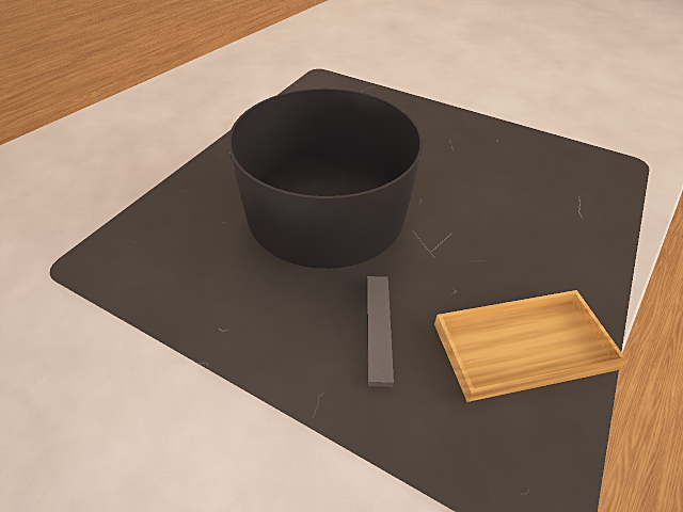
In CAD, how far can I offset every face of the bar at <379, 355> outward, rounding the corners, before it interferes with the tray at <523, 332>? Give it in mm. 30
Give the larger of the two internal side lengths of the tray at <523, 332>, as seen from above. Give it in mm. 96
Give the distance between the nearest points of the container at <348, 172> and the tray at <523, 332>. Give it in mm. 68
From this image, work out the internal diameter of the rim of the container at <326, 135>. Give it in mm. 133
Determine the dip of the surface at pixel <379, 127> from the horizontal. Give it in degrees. 87
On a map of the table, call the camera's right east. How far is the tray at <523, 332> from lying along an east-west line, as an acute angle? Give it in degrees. 12
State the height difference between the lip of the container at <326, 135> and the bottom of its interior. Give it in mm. 61
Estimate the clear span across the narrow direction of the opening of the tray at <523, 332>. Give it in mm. 50
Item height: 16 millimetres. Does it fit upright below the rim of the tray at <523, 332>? no
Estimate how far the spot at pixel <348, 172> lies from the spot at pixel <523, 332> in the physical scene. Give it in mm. 193
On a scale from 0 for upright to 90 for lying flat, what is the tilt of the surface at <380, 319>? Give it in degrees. 90
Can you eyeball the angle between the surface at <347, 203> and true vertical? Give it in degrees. 1
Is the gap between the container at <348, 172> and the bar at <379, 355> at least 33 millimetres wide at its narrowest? no
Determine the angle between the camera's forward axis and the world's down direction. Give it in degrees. 42
